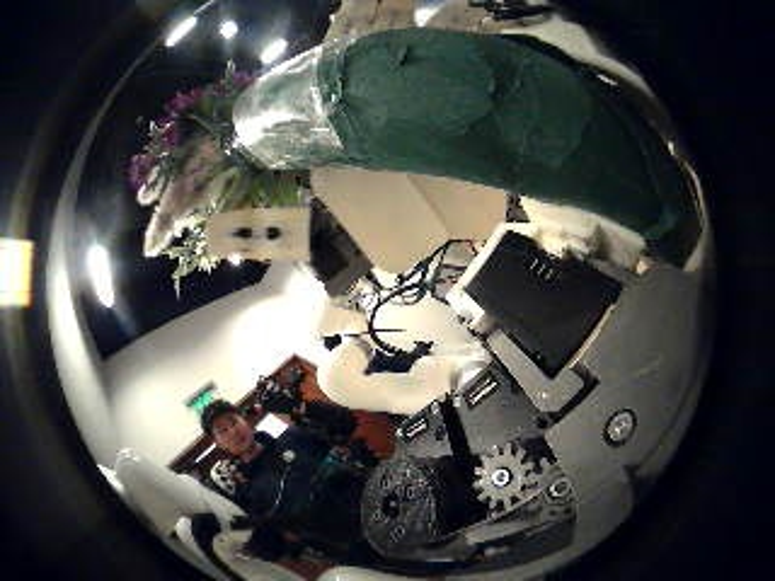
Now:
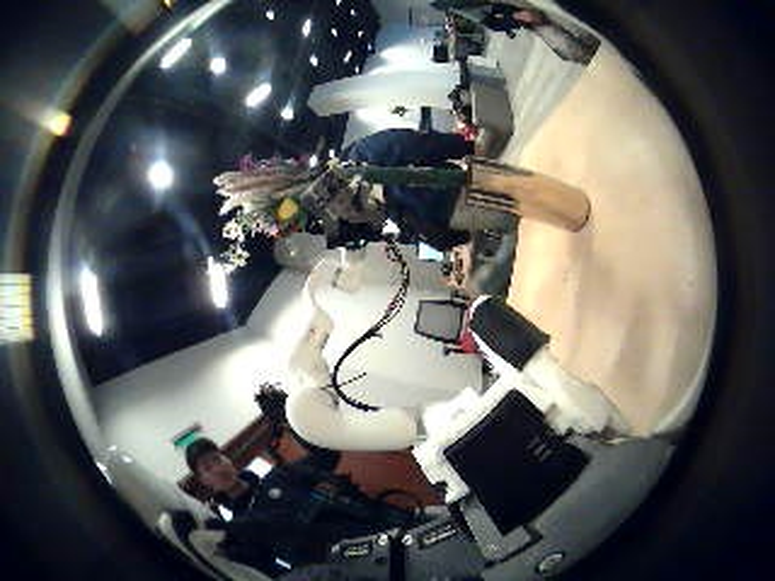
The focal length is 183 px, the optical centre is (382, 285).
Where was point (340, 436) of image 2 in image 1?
[374, 406]
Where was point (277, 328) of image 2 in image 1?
[292, 284]
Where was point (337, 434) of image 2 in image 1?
[372, 404]
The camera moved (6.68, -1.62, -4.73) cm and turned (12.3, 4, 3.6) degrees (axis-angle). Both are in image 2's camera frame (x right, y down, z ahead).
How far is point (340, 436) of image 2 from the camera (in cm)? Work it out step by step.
Match in image 1: (374, 406)
Lens distortion: too large to triangulate
Depth by eye ≈ 29.4 cm
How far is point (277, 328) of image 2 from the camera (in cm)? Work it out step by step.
Match in image 1: (292, 284)
Lens distortion: too large to triangulate
Depth by eye ≈ 249.0 cm
